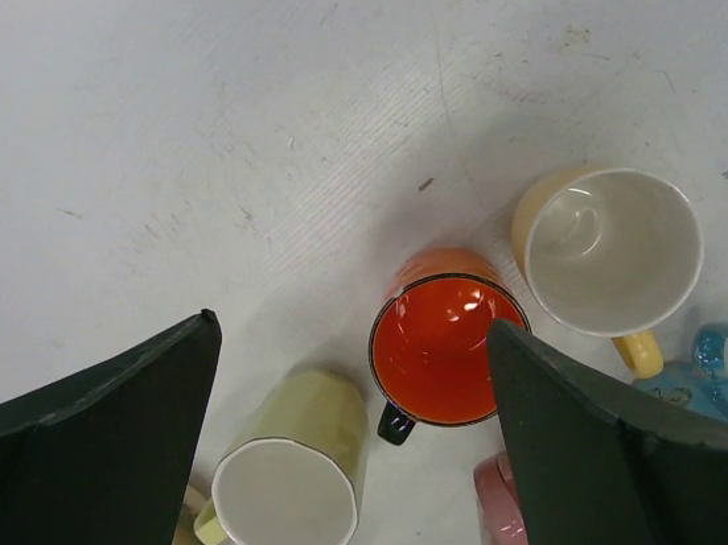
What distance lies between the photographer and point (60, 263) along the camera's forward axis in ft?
1.272

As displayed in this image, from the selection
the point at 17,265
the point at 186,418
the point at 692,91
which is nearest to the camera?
the point at 186,418

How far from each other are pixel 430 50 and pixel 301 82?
3.29 inches

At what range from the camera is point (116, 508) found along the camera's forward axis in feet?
0.306

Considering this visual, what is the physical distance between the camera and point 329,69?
32.9cm

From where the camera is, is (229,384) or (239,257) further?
(229,384)

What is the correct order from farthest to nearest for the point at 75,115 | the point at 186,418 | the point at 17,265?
1. the point at 17,265
2. the point at 75,115
3. the point at 186,418

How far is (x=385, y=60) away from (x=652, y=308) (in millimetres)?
210

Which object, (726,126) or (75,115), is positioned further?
(75,115)

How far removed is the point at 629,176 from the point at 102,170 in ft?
1.096

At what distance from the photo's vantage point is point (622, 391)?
3.57 inches

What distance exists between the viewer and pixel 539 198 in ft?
0.858

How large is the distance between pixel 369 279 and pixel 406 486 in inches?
6.58

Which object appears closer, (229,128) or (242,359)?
(229,128)

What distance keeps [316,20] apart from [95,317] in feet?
0.886

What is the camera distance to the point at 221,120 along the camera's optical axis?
13.63 inches

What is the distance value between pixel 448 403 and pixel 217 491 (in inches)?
5.46

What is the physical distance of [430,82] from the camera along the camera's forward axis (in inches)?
12.76

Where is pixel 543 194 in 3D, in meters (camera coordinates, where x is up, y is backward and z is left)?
(0.039, -0.260, -0.090)

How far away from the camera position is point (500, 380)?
135 millimetres

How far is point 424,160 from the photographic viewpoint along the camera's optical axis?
1.104 ft

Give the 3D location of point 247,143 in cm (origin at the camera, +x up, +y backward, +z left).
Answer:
(8.7, -34.8, 7.8)

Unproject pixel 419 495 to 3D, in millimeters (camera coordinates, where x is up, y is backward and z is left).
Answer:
(-172, -400, -43)
